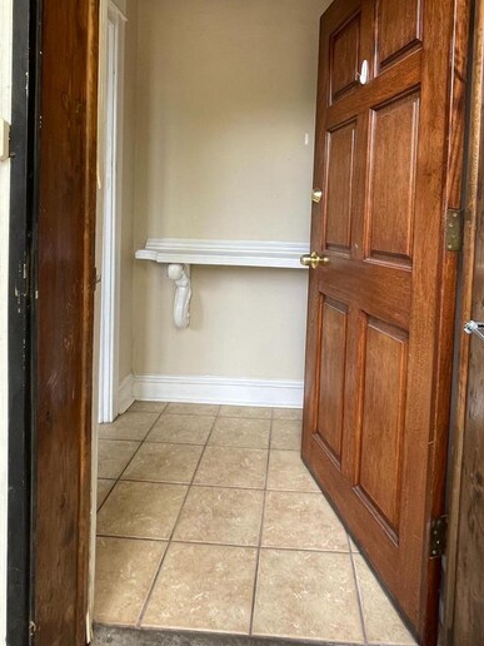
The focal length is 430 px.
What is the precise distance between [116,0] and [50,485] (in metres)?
2.12

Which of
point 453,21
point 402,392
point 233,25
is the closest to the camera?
point 453,21

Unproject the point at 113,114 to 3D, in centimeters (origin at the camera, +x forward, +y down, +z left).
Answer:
(200, -105, 64)

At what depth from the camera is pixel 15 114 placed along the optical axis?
2.31 feet

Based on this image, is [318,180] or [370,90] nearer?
[370,90]

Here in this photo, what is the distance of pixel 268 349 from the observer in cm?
257

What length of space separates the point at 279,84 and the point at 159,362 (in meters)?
1.74

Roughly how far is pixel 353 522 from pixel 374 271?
868 millimetres

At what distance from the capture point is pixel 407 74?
107 centimetres

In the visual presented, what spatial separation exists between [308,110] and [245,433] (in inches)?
69.0

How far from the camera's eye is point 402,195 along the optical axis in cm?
117

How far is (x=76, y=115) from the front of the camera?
0.89m

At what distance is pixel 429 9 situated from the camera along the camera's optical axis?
93 cm

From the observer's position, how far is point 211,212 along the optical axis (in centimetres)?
237

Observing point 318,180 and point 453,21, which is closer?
point 453,21

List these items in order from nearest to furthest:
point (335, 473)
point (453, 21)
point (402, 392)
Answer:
point (453, 21), point (402, 392), point (335, 473)

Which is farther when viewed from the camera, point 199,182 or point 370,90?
point 199,182

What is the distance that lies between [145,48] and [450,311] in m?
2.15

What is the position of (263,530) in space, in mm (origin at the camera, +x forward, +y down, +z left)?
(1666, 698, -85)

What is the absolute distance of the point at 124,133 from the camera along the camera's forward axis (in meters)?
2.18

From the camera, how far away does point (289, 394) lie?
2.61 metres

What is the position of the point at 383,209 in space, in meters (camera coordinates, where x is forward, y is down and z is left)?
(1.27, -0.36, -0.45)

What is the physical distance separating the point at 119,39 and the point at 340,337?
182 centimetres
